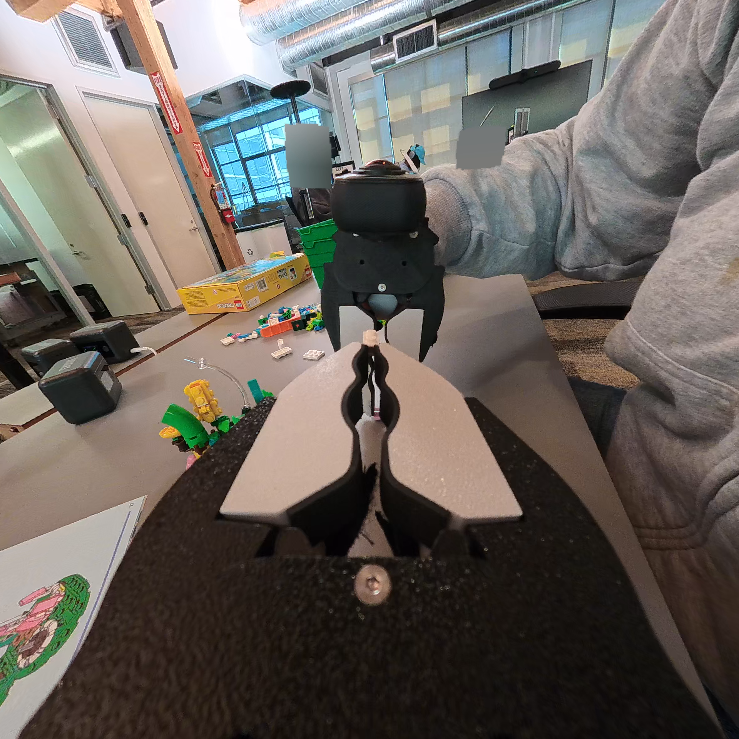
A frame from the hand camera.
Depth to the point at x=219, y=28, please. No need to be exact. Approximately 362 cm
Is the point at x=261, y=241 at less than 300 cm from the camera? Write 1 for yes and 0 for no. 0
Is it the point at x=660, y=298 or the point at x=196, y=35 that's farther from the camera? The point at x=196, y=35
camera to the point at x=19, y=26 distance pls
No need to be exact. Approximately 289 cm
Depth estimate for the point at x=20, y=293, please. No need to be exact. Approximately 395 cm
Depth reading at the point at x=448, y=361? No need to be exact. Approximately 32 cm
